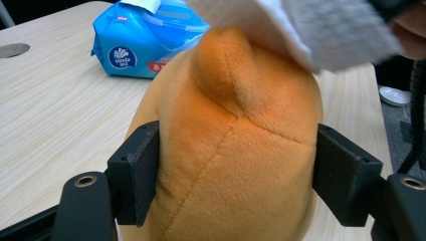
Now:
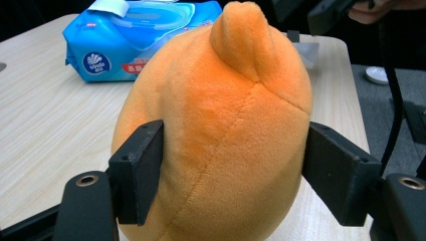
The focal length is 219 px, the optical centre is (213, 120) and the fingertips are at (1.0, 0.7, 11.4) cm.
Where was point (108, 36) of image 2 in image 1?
[137, 32]
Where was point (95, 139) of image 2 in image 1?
[115, 136]
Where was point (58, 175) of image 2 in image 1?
[77, 170]
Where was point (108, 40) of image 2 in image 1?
[137, 36]
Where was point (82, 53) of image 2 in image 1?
[110, 46]
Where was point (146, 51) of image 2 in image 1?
[174, 52]
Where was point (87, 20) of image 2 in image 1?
[119, 13]
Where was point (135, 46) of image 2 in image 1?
[164, 46]
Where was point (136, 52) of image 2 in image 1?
[164, 52]
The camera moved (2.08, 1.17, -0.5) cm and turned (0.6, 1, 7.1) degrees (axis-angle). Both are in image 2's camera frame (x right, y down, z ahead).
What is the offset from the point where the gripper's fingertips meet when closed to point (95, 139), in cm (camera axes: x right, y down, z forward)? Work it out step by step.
In image 1: (115, 136)
Lens distortion: small
With the camera's turn undone = (115, 136) rotated by (-0.6, -1, -7.1) degrees = (113, 151)
Disparity in x = 113 − 95 = 18 px
Pixels from centre = 113 − 213 = -100 px
Depth = (focal length × move right − pixels from centre × move ahead) ÷ disparity = (219 × 2.08 − (-100) × (-0.5)) ÷ 18 = (455.52 − 50) ÷ 18 = 405.52 ÷ 18 = 22.5 cm
Right of the camera = (x − centre x) × depth ÷ focal length = (95 − 213) × 22.5 ÷ 219 = -12.1 cm
Down from the camera = (y − centre y) × depth ÷ focal length = (139 − 120) × 22.5 ÷ 219 = 2.0 cm
From the fingertips = (right, down, depth) − fingertips = (-12.1, 2.0, 22.5) − (1.0, 0.7, 11.4) = (-13.1, 1.3, 11.1) cm
Between the fingers? no
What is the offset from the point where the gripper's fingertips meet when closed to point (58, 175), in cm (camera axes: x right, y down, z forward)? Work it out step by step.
In image 1: (77, 170)
Lens distortion: small
With the camera's turn undone = (77, 170) rotated by (-0.6, -1, -7.1) degrees = (79, 190)
Disparity in x = 79 − 58 = 21 px
Pixels from centre = 79 − 213 = -134 px
Depth = (focal length × move right − pixels from centre × move ahead) ÷ disparity = (219 × 2.08 − (-134) × (-0.5)) ÷ 21 = (455.52 − 67) ÷ 21 = 388.52 ÷ 21 = 18.5 cm
Right of the camera = (x − centre x) × depth ÷ focal length = (58 − 213) × 18.5 ÷ 219 = -13.1 cm
Down from the camera = (y − centre y) × depth ÷ focal length = (175 − 120) × 18.5 ÷ 219 = 4.6 cm
From the fingertips = (right, down, depth) − fingertips = (-13.1, 4.6, 18.5) − (1.0, 0.7, 11.4) = (-14.1, 3.9, 7.1) cm
Between the fingers? no
